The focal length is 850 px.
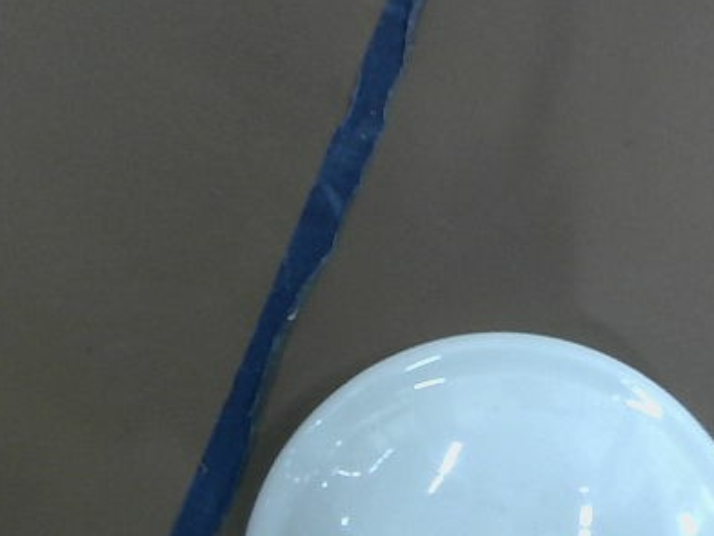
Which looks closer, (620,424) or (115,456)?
(620,424)

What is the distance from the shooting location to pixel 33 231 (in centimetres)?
19.4

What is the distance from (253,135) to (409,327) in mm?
54

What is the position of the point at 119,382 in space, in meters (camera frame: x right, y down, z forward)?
(-0.052, 0.025, 0.193)

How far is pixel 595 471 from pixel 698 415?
0.098 feet

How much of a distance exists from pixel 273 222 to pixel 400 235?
2.8 centimetres

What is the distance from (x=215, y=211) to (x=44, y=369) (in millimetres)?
51

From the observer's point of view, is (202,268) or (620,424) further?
(202,268)

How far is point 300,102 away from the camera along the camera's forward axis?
18.5 cm

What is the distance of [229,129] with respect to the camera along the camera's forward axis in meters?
0.19

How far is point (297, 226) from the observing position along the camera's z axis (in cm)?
18.7

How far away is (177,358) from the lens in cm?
19.1

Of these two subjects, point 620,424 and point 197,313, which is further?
point 197,313

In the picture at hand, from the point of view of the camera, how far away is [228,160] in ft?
0.62

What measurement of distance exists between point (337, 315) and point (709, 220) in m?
0.08

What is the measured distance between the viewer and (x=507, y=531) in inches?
6.67

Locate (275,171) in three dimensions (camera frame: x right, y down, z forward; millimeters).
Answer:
(-18, -21, 187)

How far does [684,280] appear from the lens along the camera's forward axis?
17.8 centimetres

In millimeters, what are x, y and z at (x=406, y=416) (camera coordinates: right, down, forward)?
(10, 30, 173)

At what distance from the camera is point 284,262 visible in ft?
0.61
